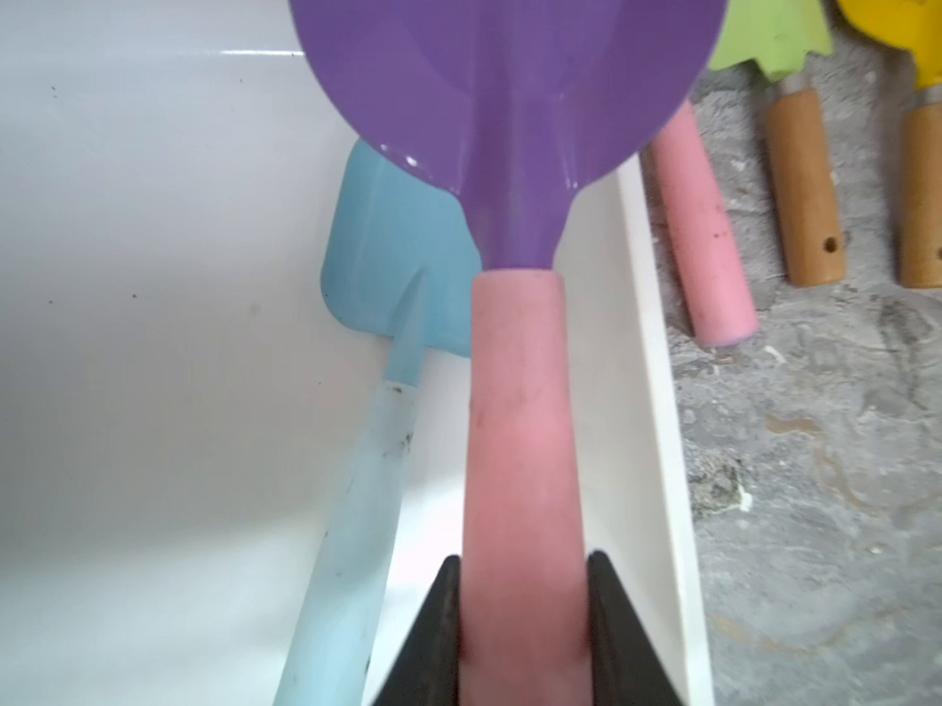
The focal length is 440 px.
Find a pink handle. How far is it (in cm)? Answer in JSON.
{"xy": [523, 570], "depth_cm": 6.9}
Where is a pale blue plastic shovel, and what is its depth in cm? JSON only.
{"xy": [401, 270], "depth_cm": 16.1}
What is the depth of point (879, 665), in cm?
20.6
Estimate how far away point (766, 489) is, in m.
0.200
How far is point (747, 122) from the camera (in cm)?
20.8
